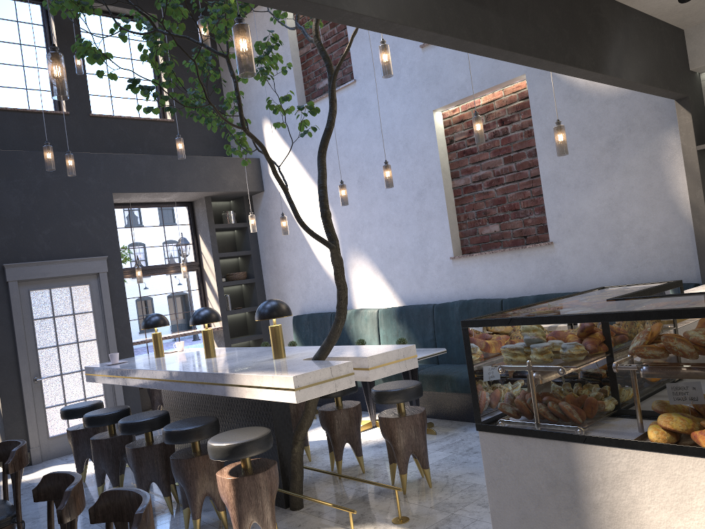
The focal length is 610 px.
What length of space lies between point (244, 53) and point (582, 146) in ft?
12.1

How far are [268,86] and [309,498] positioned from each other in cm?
644

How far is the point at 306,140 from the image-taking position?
823 cm

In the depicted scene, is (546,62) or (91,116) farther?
(91,116)

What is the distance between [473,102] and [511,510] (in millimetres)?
4821

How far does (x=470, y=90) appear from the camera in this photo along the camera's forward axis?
20.3 ft

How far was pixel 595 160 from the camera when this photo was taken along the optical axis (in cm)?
529

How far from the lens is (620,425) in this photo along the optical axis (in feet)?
6.64

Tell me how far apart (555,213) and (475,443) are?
7.19ft

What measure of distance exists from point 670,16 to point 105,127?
6971mm

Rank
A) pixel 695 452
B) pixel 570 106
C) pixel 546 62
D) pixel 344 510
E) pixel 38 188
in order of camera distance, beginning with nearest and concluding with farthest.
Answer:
pixel 695 452, pixel 546 62, pixel 344 510, pixel 570 106, pixel 38 188

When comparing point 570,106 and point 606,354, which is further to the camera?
point 570,106

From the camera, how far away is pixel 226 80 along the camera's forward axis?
9.55 m

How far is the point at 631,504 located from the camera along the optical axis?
6.63ft

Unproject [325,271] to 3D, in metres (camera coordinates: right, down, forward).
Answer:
(-0.36, 0.02, 8.19)

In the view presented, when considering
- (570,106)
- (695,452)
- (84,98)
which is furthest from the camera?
(84,98)

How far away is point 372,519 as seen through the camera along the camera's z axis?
387 centimetres

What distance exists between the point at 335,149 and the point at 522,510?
6.04 metres

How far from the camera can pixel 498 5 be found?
2.89 metres

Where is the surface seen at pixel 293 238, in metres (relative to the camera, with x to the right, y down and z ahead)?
(-0.83, -0.45, 8.64)

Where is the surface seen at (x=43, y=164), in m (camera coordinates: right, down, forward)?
(-3.59, -1.23, 7.09)

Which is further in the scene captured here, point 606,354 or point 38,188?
point 38,188

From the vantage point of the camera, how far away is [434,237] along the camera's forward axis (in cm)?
672
